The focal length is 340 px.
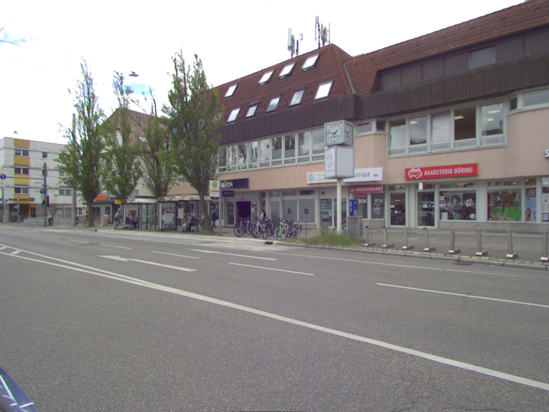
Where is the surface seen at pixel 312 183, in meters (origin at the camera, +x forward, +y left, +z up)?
(23.39, -2.58, 1.52)

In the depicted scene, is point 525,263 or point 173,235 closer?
point 525,263

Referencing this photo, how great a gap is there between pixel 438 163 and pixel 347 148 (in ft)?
24.0

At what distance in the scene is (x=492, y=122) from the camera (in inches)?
721

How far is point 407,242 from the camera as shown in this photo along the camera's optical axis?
563 inches

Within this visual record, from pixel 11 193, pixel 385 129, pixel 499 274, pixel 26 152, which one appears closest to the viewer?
pixel 499 274

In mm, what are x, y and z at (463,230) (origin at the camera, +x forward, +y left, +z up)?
(18598, -10168, -1266)

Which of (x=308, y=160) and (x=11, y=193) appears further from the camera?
(x=11, y=193)

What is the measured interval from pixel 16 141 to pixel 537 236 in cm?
7605

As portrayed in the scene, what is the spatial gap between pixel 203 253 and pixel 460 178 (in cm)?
1449

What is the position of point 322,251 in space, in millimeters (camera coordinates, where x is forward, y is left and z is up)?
(13546, -1908, -1750)

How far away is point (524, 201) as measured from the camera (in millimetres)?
17499

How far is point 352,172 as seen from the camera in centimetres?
1526

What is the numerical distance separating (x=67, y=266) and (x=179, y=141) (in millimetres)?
15047

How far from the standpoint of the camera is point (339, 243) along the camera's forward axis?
14.4 metres

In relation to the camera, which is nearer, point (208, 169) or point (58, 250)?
point (58, 250)

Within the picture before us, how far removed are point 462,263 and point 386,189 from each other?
475 inches

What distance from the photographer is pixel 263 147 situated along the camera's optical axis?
90.0 feet

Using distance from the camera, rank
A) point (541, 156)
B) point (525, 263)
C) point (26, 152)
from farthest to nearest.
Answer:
point (26, 152)
point (541, 156)
point (525, 263)

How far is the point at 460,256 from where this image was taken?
10.7 meters

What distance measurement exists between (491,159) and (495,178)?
3.90ft

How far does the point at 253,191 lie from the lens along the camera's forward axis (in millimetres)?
28398

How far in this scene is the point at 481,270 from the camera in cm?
857
